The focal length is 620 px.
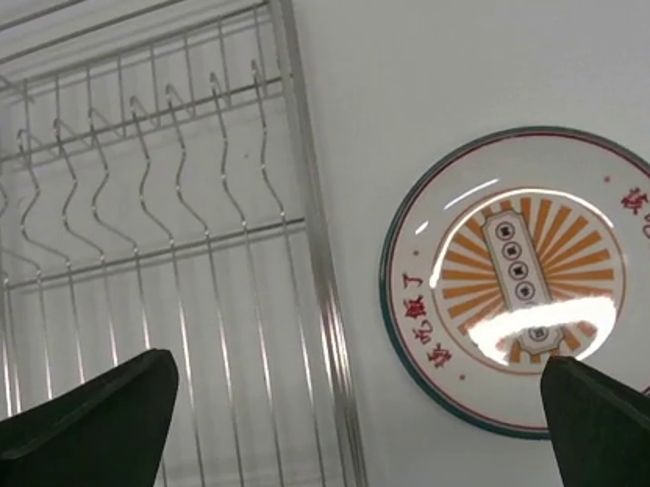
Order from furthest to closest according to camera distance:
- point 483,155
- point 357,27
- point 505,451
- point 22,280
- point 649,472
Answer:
point 22,280
point 357,27
point 483,155
point 505,451
point 649,472

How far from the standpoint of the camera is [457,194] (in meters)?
0.429

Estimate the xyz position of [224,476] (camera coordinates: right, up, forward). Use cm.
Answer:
(-7.4, -17.1, 44.5)

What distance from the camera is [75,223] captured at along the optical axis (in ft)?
1.725

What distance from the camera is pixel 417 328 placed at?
1.378 ft

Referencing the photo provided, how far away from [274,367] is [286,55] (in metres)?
0.236

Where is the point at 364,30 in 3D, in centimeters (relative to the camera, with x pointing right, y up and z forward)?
(3.1, 16.1, 47.4)

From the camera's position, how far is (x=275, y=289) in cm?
45.8

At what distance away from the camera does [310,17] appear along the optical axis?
0.490m

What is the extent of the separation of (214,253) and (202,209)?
37 millimetres

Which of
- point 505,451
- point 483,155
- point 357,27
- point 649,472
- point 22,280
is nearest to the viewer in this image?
point 649,472

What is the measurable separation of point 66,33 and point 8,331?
26.4 centimetres

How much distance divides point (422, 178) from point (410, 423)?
6.70 inches

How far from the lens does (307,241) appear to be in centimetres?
45.9

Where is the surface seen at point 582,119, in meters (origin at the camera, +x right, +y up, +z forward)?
(0.175, 0.084, 0.411)

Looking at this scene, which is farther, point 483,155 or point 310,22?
point 310,22

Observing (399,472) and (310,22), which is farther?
(310,22)

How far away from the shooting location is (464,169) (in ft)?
1.411

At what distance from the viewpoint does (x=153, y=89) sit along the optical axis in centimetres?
52.0

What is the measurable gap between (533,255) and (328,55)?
0.217m

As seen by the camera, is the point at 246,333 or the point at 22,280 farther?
the point at 22,280

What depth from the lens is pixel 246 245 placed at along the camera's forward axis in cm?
47.2

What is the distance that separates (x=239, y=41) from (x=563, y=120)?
258mm
